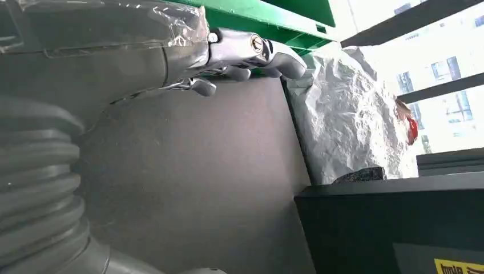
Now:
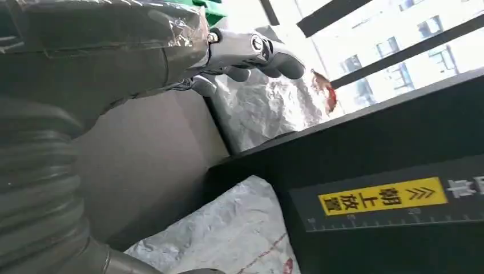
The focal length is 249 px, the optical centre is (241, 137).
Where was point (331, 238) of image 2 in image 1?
out of view
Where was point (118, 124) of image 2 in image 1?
[224, 145]
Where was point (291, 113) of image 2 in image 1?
[376, 146]
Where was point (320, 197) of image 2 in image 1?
[437, 260]
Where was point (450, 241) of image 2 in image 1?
out of view
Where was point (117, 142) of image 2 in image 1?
[223, 165]
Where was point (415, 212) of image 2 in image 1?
out of view
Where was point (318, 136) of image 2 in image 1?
[451, 194]
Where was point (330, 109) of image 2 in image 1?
[409, 142]
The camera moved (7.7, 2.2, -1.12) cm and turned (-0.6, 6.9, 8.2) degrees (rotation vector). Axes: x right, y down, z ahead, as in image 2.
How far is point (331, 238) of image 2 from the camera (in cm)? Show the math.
Same point in image 1: out of view, so can't triangulate
Depth ~ 24.9 cm
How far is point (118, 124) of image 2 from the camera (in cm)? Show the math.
Same point in image 1: (224, 145)
Lens distortion: small
Corrected for the turn = (224, 145) rotated by (0.6, -6.9, -8.2) degrees = (195, 147)
Disparity in x = 195 - 118 = 77 px
Pixels from centre = 195 - 241 = -46 px
Depth = (focal length * move right - pixels from centre * move ahead) / disparity = (249 * 7.7 - (-46) * (-1.12)) / 77 = (1917.3 - 51.52) / 77 = 1865.78 / 77 = 24.2 cm
